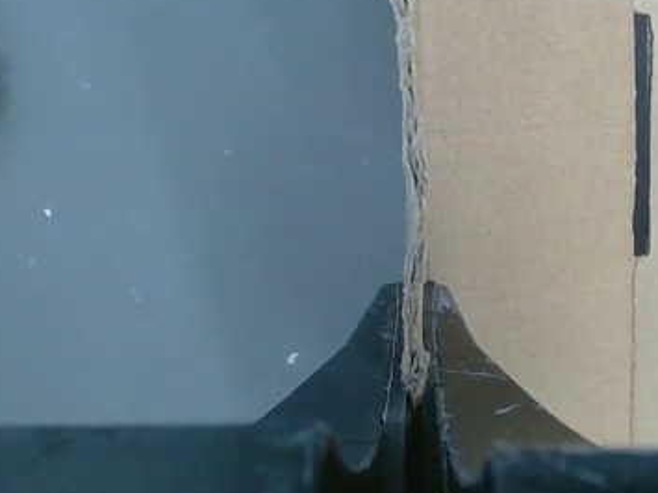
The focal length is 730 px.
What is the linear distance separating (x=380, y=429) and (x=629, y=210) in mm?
135

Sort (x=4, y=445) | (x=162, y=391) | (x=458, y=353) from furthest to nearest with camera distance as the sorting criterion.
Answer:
(x=162, y=391)
(x=458, y=353)
(x=4, y=445)

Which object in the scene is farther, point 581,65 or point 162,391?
point 162,391

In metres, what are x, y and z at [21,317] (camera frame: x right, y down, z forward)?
(-0.103, 0.024, 0.258)

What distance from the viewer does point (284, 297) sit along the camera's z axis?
9.47 inches

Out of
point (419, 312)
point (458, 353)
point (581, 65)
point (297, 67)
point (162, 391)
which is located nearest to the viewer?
point (458, 353)

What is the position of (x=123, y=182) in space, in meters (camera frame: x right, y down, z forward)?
(-0.073, -0.023, 0.267)

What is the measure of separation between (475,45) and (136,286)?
14.0 cm

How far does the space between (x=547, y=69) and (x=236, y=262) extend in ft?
0.395

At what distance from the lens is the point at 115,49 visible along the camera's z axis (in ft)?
0.940

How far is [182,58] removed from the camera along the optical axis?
0.279m

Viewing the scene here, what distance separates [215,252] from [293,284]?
3.0 cm

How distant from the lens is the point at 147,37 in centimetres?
28.5

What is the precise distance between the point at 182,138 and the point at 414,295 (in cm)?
15.6

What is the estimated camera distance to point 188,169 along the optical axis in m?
0.263

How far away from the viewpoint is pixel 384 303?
13.2cm

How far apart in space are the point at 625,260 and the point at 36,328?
0.191m

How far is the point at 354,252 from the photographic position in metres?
0.240

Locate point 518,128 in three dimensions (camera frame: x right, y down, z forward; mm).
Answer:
(50, -31, 185)

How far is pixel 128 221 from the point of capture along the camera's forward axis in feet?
0.857

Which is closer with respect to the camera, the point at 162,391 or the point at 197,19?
the point at 162,391

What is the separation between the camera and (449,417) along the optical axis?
3.20 inches

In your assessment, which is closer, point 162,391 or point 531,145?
point 531,145
